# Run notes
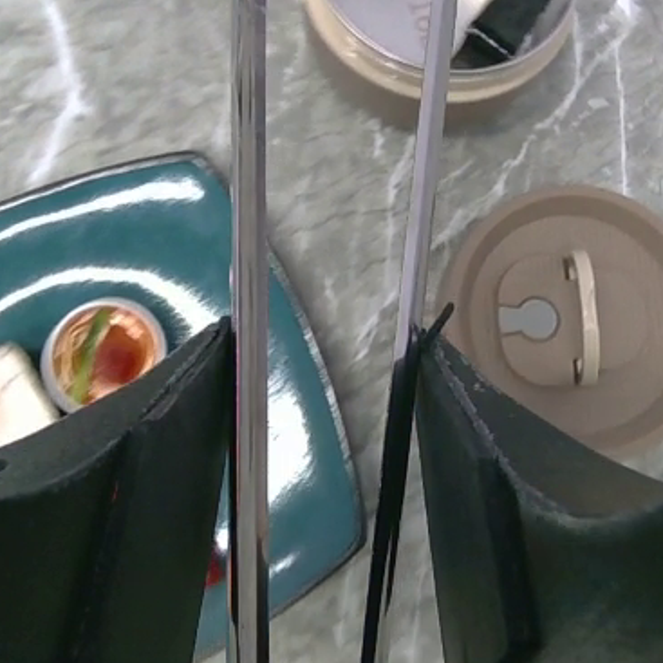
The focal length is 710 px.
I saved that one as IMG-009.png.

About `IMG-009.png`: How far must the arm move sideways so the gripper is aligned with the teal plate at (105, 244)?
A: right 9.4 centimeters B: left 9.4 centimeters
B
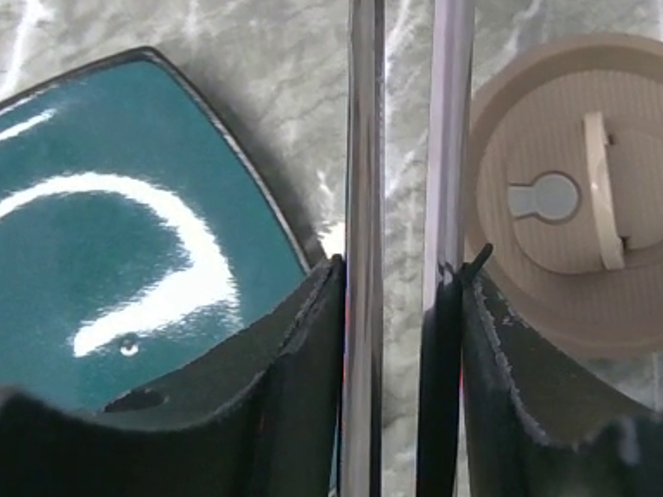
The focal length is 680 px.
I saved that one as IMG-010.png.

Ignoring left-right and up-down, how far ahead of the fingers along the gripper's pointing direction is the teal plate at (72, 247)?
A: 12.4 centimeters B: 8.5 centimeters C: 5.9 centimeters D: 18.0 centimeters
C
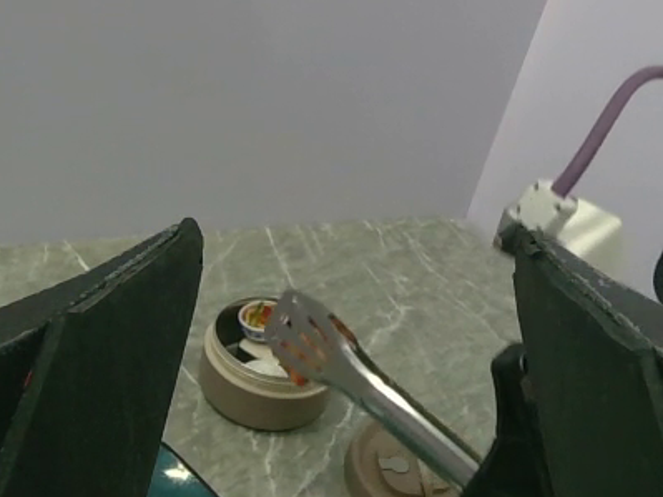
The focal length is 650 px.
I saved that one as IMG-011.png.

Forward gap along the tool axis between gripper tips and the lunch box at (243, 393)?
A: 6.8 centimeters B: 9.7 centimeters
B
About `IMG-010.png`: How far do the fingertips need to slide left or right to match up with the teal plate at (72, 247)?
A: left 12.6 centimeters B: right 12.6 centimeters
A
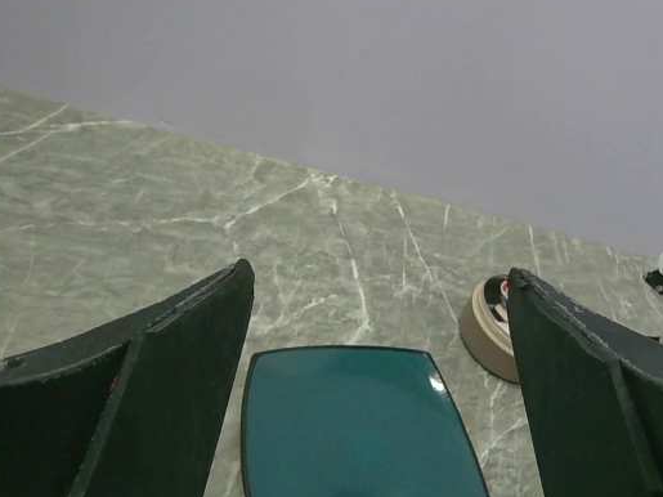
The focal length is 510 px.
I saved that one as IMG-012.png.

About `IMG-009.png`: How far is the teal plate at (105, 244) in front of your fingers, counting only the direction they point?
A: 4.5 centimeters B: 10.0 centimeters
B
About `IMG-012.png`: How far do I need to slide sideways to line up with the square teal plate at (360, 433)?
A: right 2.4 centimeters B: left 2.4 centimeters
B
